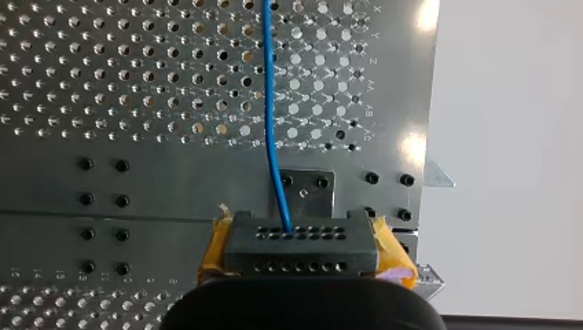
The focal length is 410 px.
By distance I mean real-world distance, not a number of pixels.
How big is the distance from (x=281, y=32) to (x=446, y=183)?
193mm

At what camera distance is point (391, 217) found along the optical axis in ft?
1.166

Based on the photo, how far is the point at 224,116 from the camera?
344 mm

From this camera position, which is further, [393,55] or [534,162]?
[534,162]

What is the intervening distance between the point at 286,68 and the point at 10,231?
0.911 ft

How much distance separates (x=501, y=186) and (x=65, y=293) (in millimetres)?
401

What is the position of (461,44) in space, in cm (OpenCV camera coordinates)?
(13.8, -10.9, 34.2)

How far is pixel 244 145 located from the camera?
13.68 inches

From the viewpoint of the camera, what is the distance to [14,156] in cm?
35.1

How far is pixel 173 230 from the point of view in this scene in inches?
14.14

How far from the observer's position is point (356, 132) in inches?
13.59

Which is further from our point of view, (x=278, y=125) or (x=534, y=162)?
(x=534, y=162)

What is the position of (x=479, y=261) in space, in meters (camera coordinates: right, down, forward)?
(0.177, 0.081, 0.397)

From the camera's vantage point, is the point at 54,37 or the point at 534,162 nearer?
the point at 54,37

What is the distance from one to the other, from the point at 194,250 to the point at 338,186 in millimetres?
138

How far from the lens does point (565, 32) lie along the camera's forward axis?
342mm

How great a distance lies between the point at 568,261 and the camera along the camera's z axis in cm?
39.6

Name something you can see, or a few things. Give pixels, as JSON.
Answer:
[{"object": "blue cable", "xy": [271, 124]}, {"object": "dark connector block", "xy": [300, 238]}]
